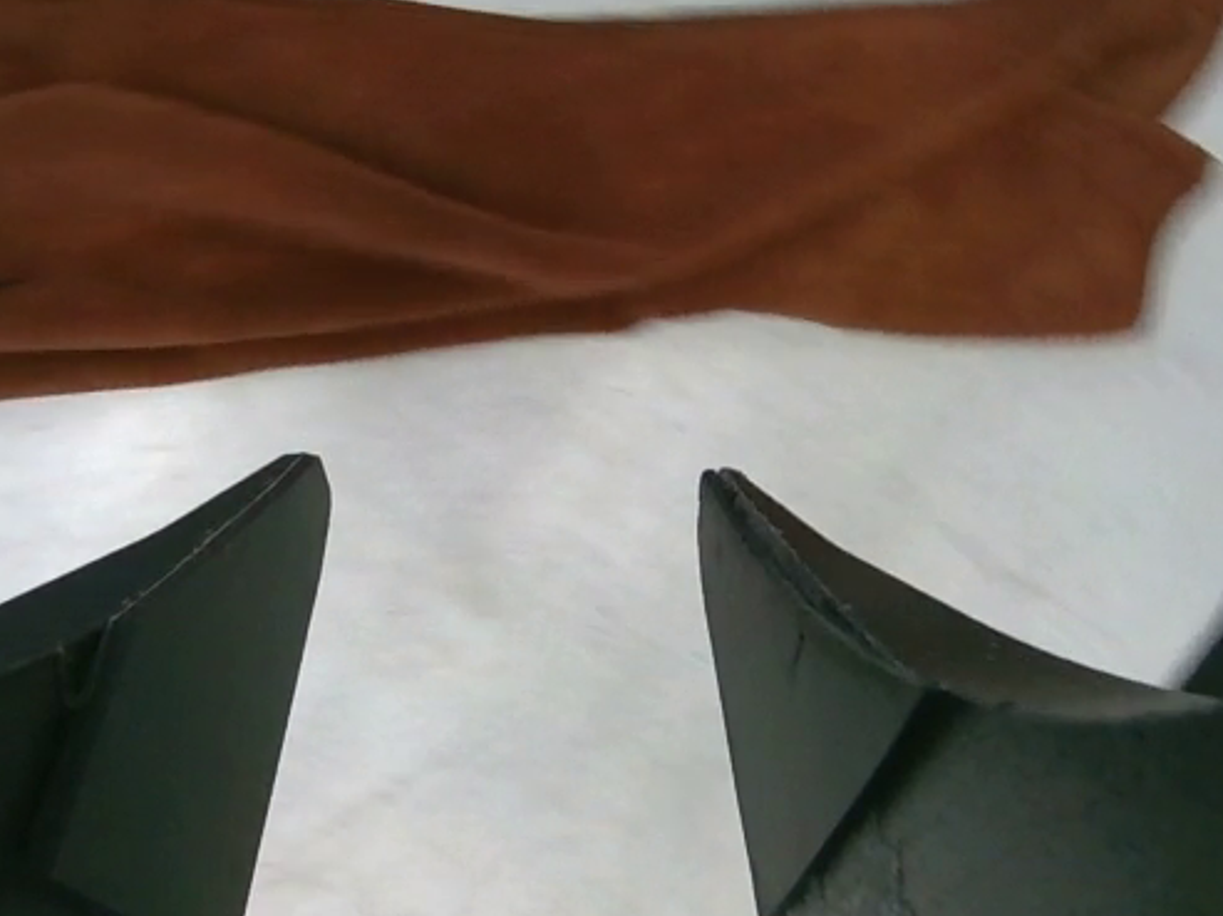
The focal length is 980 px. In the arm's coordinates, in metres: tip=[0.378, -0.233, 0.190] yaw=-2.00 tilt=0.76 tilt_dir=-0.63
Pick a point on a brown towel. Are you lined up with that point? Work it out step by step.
Brown towel: at (90, 182)
Spot straight below the gripper: (437, 350)
Gap right in the picture ~ -0.099 m
Gap up in the picture ~ 0.051 m
Picture right, in the arm's axes = (cos(yaw), sin(yaw)) = (cos(-2.00), sin(-2.00)) = (-0.416, -0.909)
Picture up, in the arm's axes = (-sin(yaw), cos(yaw)) = (0.909, -0.416)
Move = gap right * picture right + gap up * picture up = -0.099 * (-0.416, -0.909) + 0.051 * (0.909, -0.416) = (0.088, 0.069) m
Goal = tip + move = (0.378, -0.233) + (0.088, 0.069) = (0.466, -0.164) m
Length of the move = sqrt(0.088**2 + 0.069**2) = 0.112 m
Lined up (within 0.02 m)? 0.112 >= 0.02, so no
